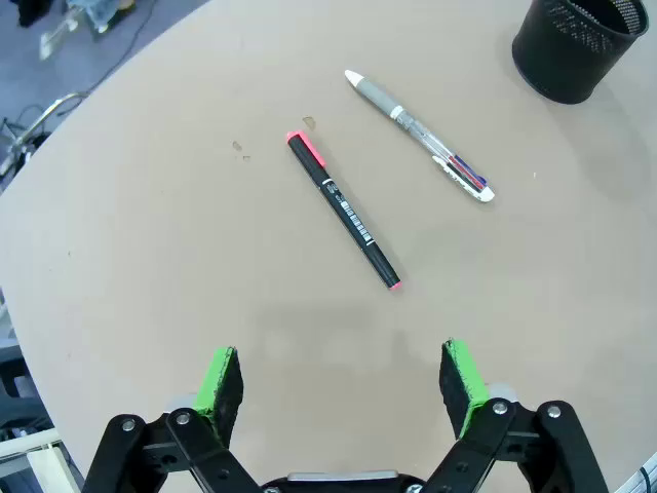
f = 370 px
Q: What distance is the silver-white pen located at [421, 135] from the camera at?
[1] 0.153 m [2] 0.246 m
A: 2
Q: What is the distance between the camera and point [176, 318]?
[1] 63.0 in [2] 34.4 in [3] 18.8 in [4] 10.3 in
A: 4
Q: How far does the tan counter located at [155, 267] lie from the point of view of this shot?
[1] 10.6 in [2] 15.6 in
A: 1
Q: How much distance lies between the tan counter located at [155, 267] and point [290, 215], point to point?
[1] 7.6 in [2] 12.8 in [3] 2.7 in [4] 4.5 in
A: 4
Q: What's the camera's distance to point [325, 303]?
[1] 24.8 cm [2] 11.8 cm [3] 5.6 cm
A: 1
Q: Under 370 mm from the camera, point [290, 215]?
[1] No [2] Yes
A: 2
